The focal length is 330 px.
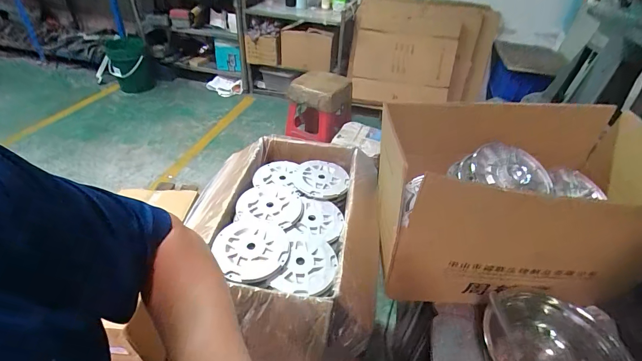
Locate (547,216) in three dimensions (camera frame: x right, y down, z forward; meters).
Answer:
(0.336, 0.053, 0.494)

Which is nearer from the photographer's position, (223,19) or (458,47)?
(458,47)

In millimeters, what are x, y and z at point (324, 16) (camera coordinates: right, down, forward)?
(28, -1219, 2484)

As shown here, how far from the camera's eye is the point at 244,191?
0.772 m

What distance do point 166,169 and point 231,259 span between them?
5.476ft

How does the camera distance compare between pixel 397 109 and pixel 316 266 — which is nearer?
pixel 316 266

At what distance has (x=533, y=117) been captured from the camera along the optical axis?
0.674 metres

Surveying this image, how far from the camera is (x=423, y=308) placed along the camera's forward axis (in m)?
0.879

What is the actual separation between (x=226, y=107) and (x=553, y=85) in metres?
2.299

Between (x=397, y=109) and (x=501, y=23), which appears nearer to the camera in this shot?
(x=397, y=109)

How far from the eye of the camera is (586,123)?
66.4 cm

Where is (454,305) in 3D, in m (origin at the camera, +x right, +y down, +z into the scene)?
(0.278, 0.261, 0.693)

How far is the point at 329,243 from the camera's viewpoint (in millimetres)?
667

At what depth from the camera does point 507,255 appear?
22.23 inches

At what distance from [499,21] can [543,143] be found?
197.3 cm

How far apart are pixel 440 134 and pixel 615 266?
0.384 meters

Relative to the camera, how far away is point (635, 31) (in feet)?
2.069

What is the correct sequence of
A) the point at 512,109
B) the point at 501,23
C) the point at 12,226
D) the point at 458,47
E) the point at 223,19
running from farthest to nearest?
the point at 223,19 > the point at 501,23 > the point at 458,47 > the point at 512,109 > the point at 12,226

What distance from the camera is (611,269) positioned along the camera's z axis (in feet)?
1.900

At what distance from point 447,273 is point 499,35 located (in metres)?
2.338

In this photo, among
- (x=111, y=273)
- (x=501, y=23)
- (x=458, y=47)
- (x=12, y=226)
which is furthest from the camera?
(x=501, y=23)

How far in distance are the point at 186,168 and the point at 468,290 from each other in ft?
5.769

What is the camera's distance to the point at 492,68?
234.0 cm
